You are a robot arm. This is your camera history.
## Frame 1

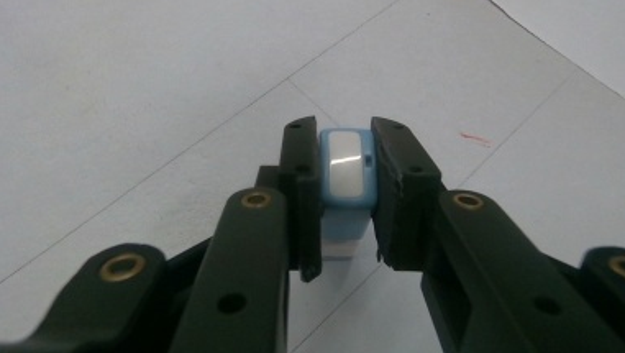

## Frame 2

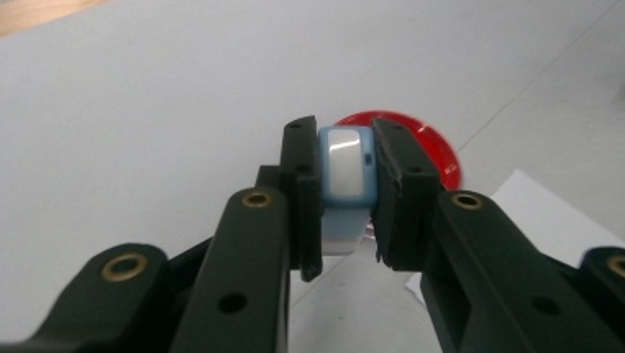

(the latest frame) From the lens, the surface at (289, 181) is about 8.6 centimetres away.
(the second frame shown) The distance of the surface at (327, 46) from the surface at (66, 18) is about 20.9 centimetres.
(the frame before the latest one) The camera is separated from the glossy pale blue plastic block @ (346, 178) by 10.2 centimetres.
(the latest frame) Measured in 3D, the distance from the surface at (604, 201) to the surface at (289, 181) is 20.1 centimetres.
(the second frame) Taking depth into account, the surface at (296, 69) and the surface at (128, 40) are 13.0 centimetres apart.
